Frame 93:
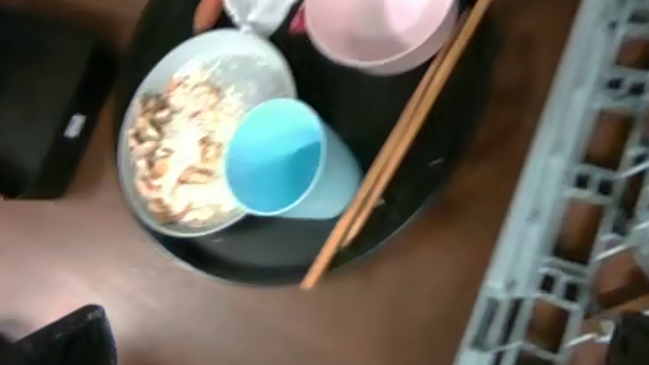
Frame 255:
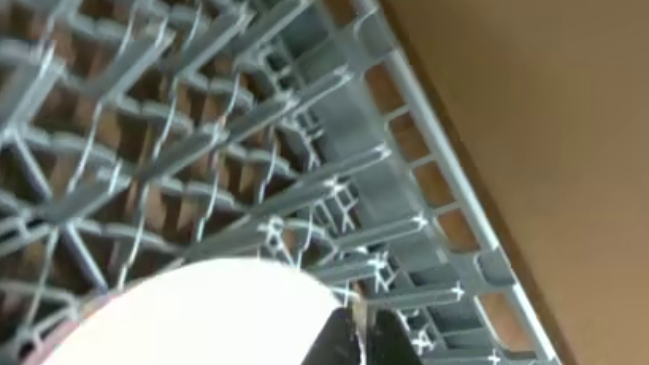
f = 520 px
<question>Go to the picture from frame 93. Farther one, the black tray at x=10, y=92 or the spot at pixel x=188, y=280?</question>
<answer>The black tray at x=10, y=92</answer>
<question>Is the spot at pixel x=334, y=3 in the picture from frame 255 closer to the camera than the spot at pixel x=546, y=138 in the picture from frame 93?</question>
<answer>No</answer>
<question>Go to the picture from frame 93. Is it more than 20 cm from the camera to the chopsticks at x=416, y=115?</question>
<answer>Yes</answer>
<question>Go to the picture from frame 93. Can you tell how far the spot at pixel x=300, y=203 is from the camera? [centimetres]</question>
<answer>Approx. 33.2 cm</answer>
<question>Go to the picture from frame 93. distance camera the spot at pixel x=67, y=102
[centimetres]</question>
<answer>Approx. 52.1 cm</answer>
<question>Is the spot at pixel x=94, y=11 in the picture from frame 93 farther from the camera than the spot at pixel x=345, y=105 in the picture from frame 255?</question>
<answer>Yes</answer>
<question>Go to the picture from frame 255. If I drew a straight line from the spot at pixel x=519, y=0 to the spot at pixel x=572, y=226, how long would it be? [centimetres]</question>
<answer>Approx. 22.1 cm</answer>
